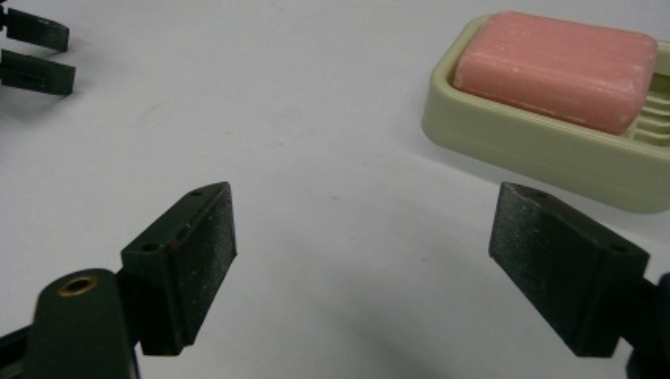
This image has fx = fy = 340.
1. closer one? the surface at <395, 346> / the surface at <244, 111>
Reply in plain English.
For the surface at <395, 346> versus the surface at <244, 111>, closer to the camera is the surface at <395, 346>.
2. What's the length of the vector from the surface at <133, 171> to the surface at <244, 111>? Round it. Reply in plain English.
The actual distance between the surface at <133, 171> and the surface at <244, 111> is close to 0.08m.
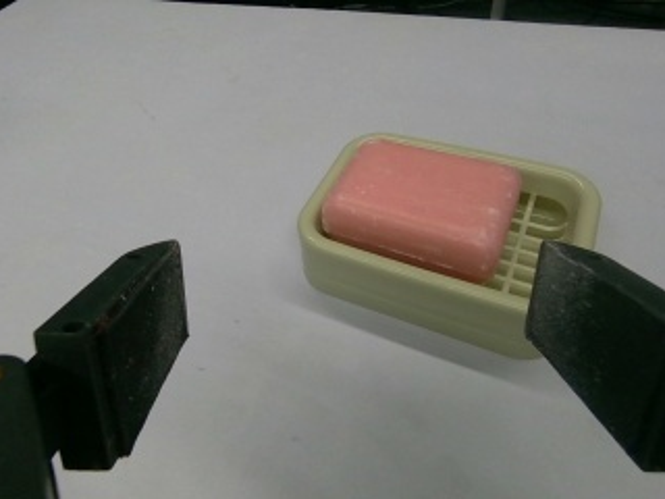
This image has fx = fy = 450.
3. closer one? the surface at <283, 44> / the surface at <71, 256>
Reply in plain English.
For the surface at <283, 44> versus the surface at <71, 256>, closer to the camera is the surface at <71, 256>.
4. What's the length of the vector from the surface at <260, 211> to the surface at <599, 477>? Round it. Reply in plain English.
The actual distance between the surface at <260, 211> and the surface at <599, 477> is close to 0.20m.
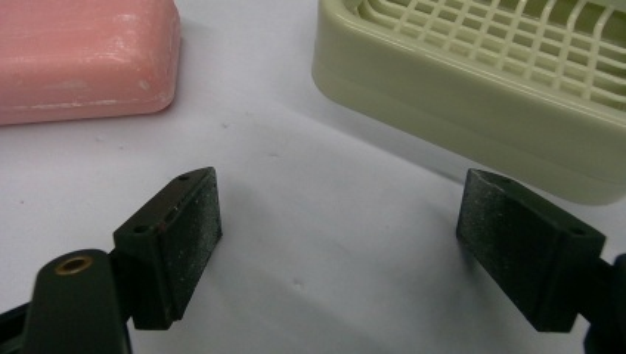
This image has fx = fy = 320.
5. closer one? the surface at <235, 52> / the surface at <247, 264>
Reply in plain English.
For the surface at <235, 52> versus the surface at <247, 264>, closer to the camera is the surface at <247, 264>.
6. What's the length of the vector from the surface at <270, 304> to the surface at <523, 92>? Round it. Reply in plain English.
The actual distance between the surface at <270, 304> and the surface at <523, 92> is close to 0.09m.
